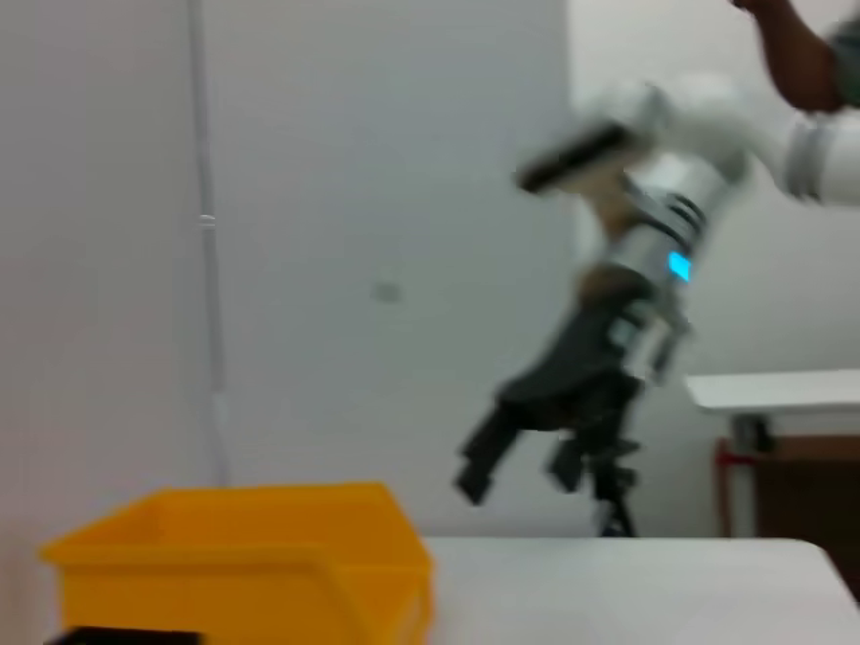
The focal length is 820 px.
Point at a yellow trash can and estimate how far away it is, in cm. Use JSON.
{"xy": [305, 565], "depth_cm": 46.9}
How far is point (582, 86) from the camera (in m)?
2.509
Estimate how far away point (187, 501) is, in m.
0.629
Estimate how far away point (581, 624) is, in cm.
61.3
